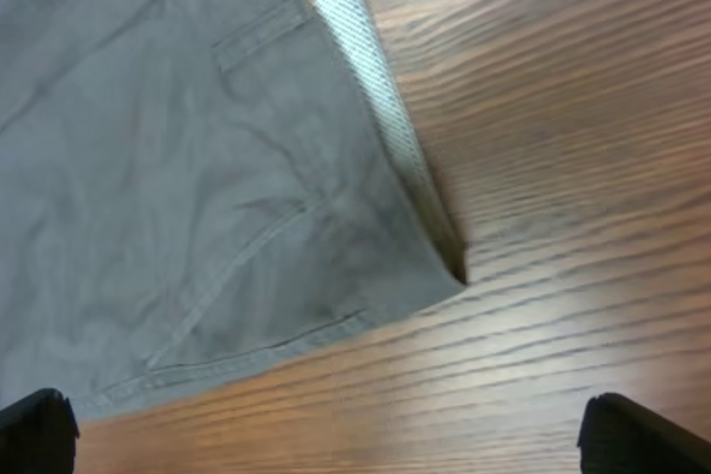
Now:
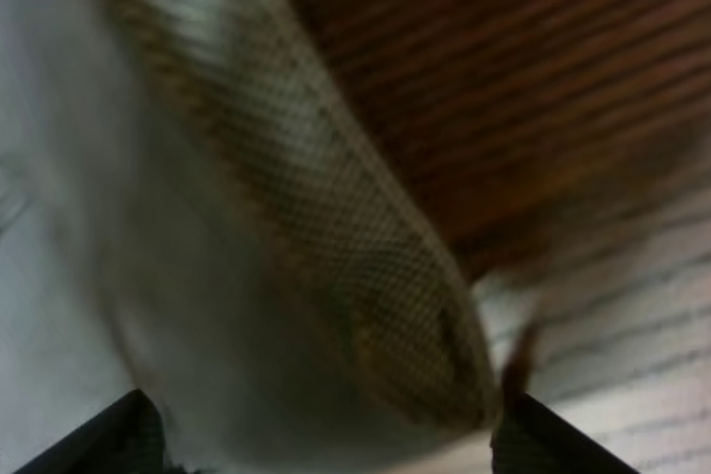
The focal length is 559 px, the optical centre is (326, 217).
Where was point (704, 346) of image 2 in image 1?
[533, 297]
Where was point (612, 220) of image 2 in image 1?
[503, 245]
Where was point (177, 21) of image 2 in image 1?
[378, 160]
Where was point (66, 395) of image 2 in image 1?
[286, 287]
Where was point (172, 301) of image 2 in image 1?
[346, 252]
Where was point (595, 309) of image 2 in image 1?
[496, 277]
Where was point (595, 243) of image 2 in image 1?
[497, 252]
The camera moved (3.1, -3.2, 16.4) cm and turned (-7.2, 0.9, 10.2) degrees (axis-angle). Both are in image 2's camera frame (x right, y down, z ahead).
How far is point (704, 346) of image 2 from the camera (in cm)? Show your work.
Same point in image 1: (533, 297)
Lens distortion: small
Without the rotation = (533, 297) rotated by (7.2, -0.9, -10.2) degrees = (526, 190)
Parallax in x = 526 - 704 = -178 px
Pixels from centre = 526 - 326 = 200 px
Depth = (focal length × move right - pixels from centre × move ahead) / parallax = (559 × 3.1 - 200 × 16.4) / (-178) = (1732.9 - 3280) / (-178) = -1547.1 / (-178) = 8.7 cm
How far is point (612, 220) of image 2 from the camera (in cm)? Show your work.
Same point in image 1: (503, 245)
Lens distortion: small
Without the rotation = (503, 245) rotated by (7.2, -0.9, -10.2) degrees = (490, 144)
Parallax in x = 490 - 612 = -122 px
Pixels from centre = 490 - 326 = 164 px
Depth = (focal length × move right - pixels from centre × move ahead) / parallax = (559 × 3.1 - 164 × 16.4) / (-122) = (1732.9 - 2689.6) / (-122) = -956.7 / (-122) = 7.8 cm
